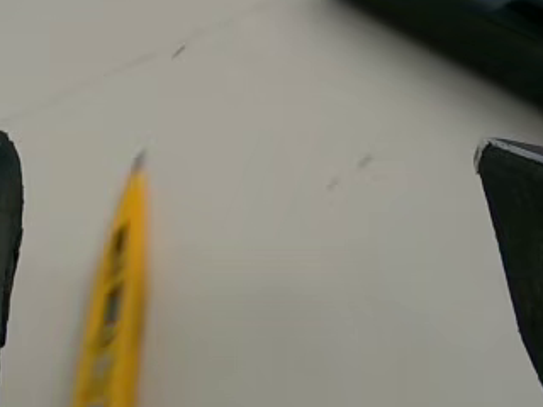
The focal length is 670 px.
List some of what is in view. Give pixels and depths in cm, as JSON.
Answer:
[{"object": "tester pen", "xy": [109, 314], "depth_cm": 22.0}]

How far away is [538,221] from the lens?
0.280ft

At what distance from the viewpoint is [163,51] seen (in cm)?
35.0

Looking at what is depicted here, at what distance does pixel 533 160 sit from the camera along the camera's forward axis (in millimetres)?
87

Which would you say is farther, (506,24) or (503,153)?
(506,24)

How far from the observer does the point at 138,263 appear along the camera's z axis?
237mm

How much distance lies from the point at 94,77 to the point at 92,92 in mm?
13

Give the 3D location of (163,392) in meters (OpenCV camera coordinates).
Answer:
(-0.034, 0.059, 0.205)

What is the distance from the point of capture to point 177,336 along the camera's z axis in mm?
222

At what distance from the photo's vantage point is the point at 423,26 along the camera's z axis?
0.33 meters

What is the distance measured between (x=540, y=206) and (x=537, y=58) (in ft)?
0.74

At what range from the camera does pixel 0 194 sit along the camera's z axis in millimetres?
83

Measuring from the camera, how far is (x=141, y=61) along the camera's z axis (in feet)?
1.13

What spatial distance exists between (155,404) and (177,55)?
0.664ft

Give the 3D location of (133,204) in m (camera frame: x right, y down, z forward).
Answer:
(-0.055, 0.000, 0.261)
